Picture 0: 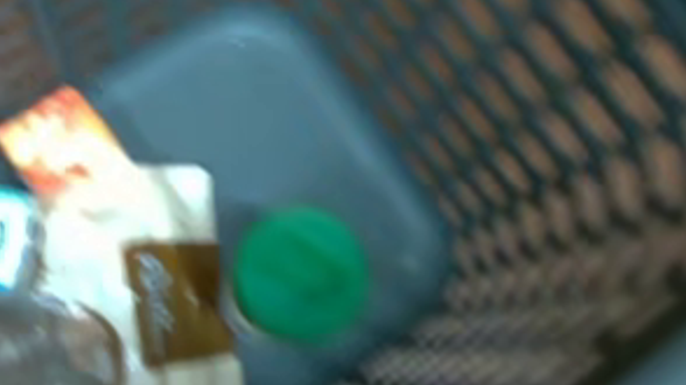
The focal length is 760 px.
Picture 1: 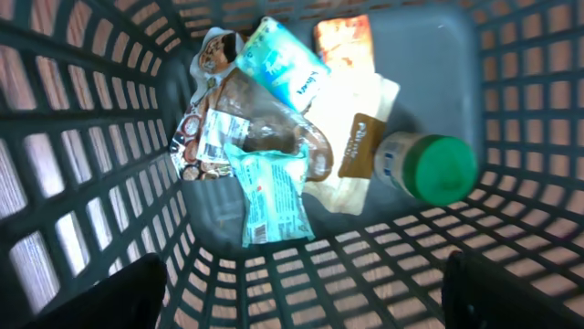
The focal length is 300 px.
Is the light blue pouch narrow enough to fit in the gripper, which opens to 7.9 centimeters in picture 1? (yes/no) yes
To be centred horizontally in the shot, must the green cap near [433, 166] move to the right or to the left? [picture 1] left
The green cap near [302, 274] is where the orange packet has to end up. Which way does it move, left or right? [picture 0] right
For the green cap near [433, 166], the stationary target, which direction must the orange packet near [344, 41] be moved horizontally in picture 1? right
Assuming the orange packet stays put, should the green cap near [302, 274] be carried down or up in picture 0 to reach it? up
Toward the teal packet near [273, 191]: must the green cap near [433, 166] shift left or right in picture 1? left
